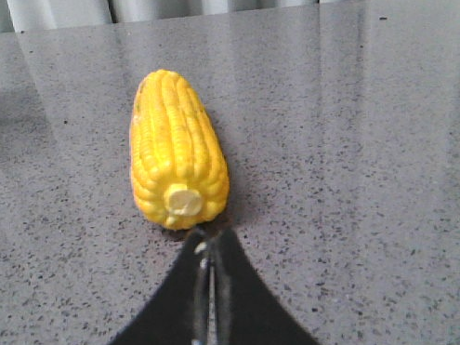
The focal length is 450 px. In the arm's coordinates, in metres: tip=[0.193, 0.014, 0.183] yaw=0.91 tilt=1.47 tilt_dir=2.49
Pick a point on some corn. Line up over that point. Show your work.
Corn: pixel (174, 149)
Where the gripper would land: below the picture
Gap right in the picture: about -0.020 m
Gap up in the picture: about 0.107 m
Picture right, in the arm's axes = (cos(yaw), sin(yaw)) = (cos(0.91), sin(0.91)) = (0.614, 0.790)
Picture up, in the arm's axes = (-sin(yaw), cos(yaw)) = (-0.790, 0.614)
Move = gap right * picture right + gap up * picture up = -0.020 * (0.614, 0.790) + 0.107 * (-0.790, 0.614) = (-0.097, 0.050) m
Target = tip + move = (0.193, 0.014) + (-0.097, 0.050) = (0.096, 0.064) m
Distance to move = sqrt((-0.097)^2 + 0.050^2) = 0.109 m
Lined up already (within 0.02 m)? 0.109 >= 0.02, so no
